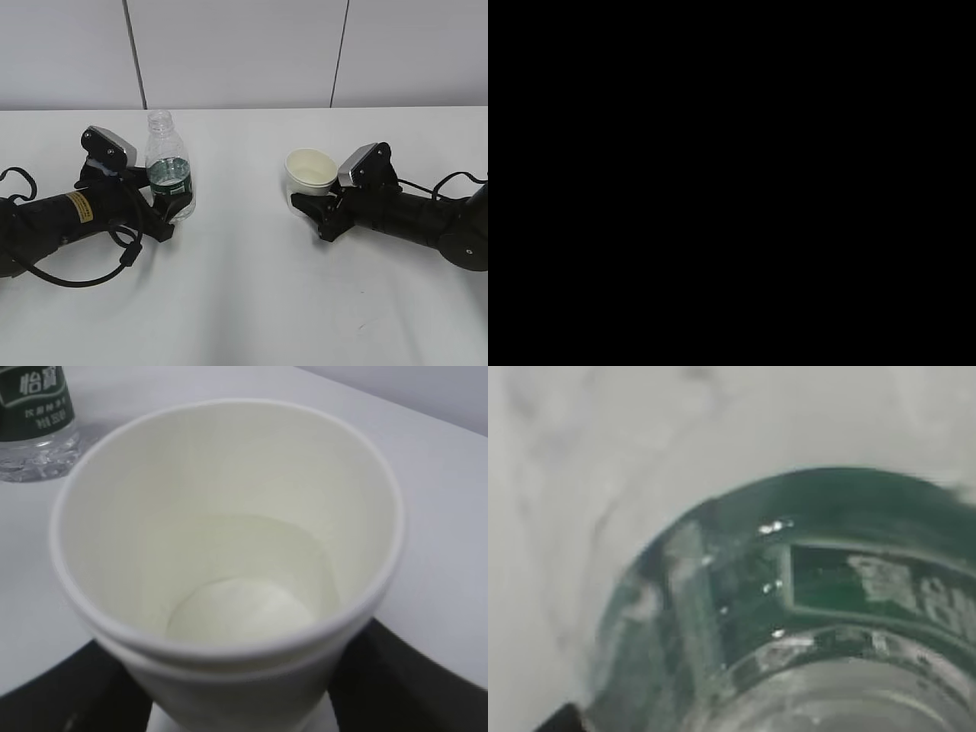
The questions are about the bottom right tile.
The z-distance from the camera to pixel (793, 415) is 280 mm.
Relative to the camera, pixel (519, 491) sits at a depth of 261 mm.
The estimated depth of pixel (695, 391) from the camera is 294 mm.
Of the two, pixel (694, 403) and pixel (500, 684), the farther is pixel (694, 403).
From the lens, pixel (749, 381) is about 297 mm away.
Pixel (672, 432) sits 279 mm from the camera.
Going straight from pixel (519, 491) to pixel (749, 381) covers 91 mm.
